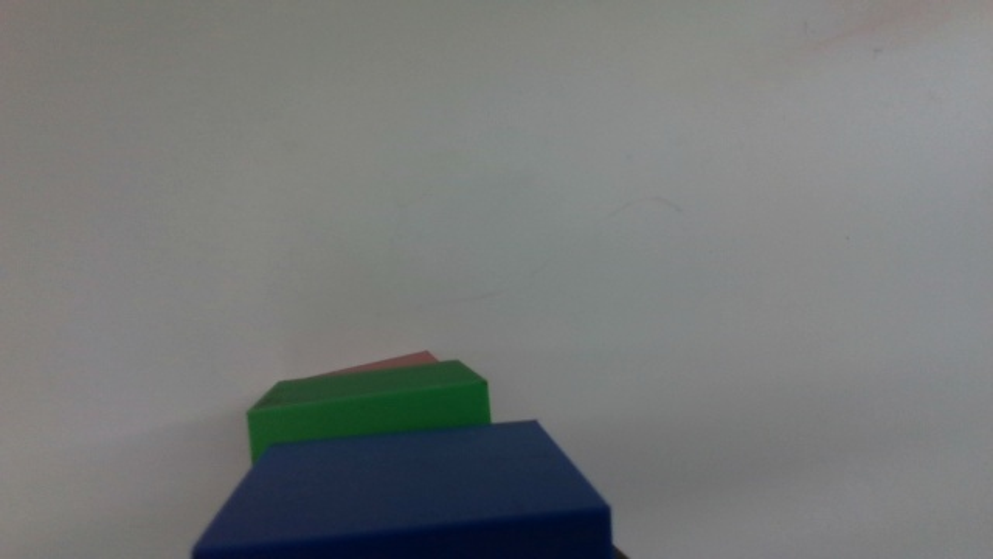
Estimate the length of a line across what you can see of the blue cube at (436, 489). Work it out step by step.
True size ~ 9.4 cm
Endpoints: (236, 489), (595, 489)
Size in the image = 595 - 236 = 359 px
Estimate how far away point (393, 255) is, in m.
0.236
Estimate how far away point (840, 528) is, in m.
0.259
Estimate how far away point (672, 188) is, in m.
0.239
